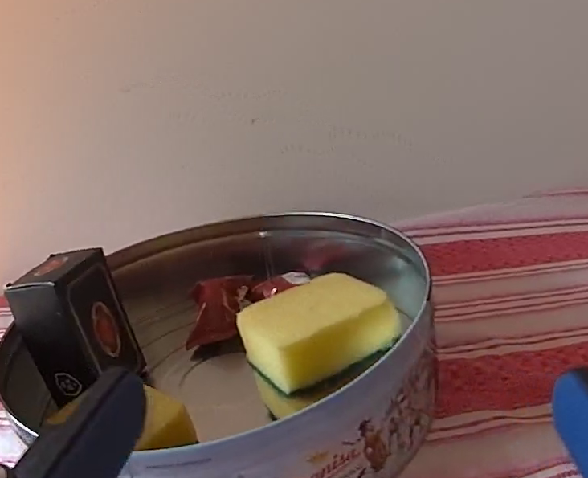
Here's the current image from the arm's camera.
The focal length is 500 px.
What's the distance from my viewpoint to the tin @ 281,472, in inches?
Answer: Around 6.7in.
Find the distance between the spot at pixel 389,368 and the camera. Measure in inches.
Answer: Close to 7.5in.
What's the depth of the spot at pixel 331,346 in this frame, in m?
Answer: I'd estimate 0.222m.
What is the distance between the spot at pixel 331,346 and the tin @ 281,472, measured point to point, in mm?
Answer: Looks like 68mm.
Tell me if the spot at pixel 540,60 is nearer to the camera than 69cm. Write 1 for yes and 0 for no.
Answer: 1
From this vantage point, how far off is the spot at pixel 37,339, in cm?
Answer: Approximately 26.2cm.
